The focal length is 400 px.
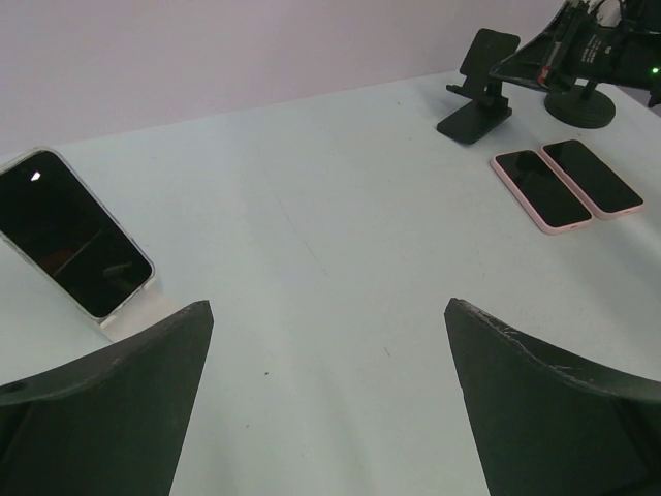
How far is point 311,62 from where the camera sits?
637 millimetres

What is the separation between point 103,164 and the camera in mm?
569

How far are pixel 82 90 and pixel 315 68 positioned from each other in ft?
1.11

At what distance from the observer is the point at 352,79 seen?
68.7 cm

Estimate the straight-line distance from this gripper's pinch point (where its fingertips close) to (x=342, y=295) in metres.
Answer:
0.31

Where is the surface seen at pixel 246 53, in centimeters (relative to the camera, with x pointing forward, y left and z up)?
(58.8, 12.9, 29.1)

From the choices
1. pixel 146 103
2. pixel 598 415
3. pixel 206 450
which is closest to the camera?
pixel 598 415

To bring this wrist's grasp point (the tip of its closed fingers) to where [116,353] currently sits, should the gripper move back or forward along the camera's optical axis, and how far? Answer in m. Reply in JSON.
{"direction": "back", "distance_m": 0.055}

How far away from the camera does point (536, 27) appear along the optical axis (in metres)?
0.75

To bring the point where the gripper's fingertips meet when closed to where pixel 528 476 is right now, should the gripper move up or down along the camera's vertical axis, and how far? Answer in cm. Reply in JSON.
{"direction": "down", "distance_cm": 3.2}

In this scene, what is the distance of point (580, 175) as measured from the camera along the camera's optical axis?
57.2 cm

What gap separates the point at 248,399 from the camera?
38.2cm

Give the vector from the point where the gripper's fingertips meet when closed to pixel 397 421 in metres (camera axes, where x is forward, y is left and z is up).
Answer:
(0.225, -0.061, -0.140)

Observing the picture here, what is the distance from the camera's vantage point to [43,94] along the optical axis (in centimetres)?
53.3

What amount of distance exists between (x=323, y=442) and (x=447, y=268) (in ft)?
0.79

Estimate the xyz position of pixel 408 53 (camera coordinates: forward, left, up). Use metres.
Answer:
(0.688, -0.128, 0.340)

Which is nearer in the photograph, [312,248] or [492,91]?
[312,248]

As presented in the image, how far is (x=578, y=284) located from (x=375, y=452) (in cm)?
31.0

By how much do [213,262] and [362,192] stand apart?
217 millimetres

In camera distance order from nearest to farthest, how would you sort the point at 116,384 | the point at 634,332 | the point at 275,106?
1. the point at 116,384
2. the point at 634,332
3. the point at 275,106

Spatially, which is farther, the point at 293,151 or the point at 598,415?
the point at 293,151

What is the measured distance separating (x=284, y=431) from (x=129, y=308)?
211mm

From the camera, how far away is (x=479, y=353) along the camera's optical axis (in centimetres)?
11.6

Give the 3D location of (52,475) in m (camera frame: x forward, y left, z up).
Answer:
(0.067, 0.047, -0.037)

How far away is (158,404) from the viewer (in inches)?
4.10

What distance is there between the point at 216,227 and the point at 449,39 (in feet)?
1.71
